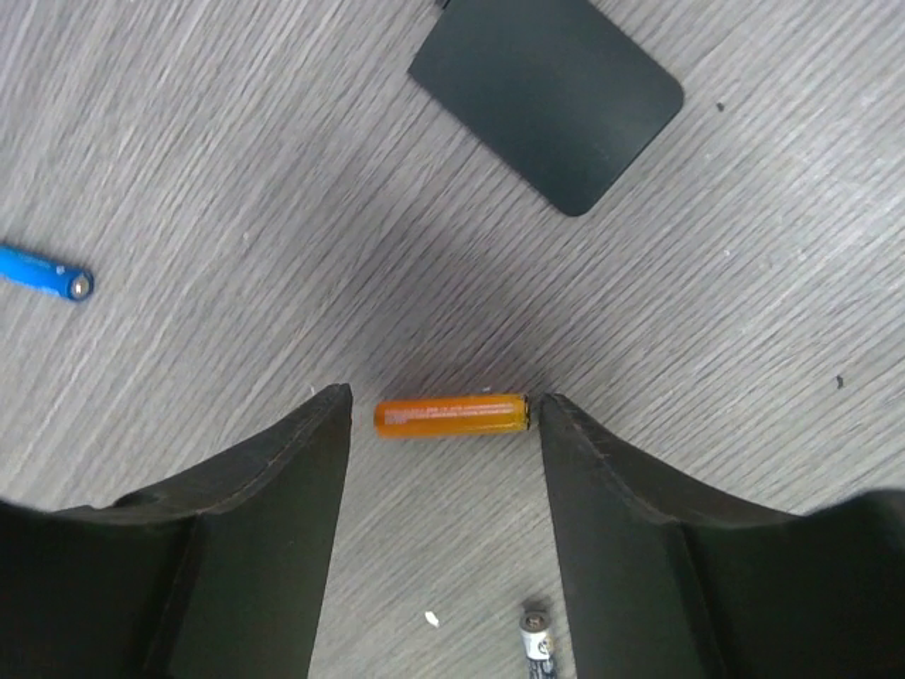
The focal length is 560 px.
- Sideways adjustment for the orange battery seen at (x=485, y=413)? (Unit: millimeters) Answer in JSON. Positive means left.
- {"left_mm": -11}
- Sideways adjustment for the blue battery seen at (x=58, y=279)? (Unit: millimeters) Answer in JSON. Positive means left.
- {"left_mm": 119}
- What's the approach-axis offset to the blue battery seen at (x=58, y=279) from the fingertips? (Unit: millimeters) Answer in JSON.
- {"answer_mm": 39}
